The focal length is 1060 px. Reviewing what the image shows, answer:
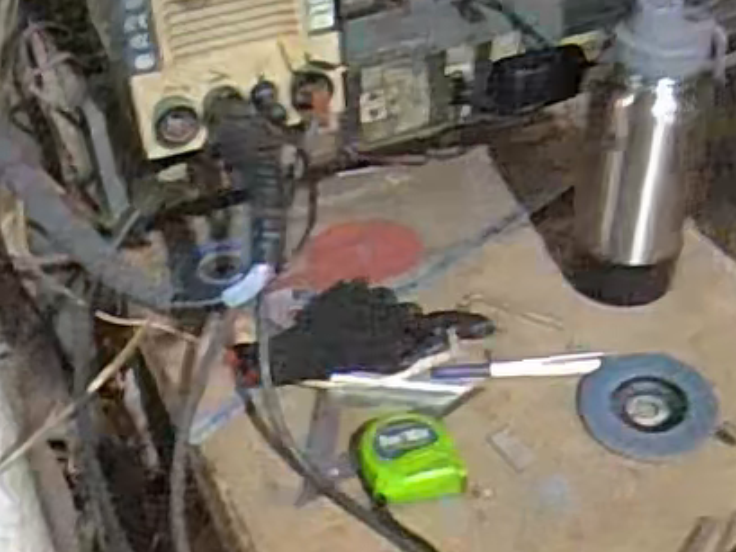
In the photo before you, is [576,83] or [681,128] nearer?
[681,128]

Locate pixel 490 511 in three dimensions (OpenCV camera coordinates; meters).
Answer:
(0.085, 0.164, 0.741)

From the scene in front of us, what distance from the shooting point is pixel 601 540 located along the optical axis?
724 millimetres

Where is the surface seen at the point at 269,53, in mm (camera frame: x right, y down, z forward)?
(-69, -156, 740)

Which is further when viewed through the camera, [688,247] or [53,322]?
[53,322]

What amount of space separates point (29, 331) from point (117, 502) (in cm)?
41.6

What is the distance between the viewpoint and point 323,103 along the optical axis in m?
0.765

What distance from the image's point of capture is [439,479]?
0.734 meters

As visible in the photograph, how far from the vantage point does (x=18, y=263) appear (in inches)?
43.65

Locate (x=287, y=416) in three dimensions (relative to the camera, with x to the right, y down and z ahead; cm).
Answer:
(-6.2, 10.8, 81.6)

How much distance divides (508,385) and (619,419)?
0.088m

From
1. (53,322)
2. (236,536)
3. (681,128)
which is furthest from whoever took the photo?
(53,322)

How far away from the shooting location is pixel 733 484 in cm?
75.9

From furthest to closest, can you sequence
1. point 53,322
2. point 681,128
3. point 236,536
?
point 53,322, point 681,128, point 236,536

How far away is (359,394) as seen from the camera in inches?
32.20

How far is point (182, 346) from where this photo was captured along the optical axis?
0.854 m

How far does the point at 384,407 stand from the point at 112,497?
81.0cm

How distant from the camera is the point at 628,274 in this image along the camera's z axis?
2.935 feet

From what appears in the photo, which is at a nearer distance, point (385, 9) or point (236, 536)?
point (236, 536)

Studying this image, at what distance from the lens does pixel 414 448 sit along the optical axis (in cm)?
74.2

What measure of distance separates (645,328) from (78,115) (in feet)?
1.644

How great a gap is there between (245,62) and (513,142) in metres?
0.450

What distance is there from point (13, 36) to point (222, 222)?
0.248 meters
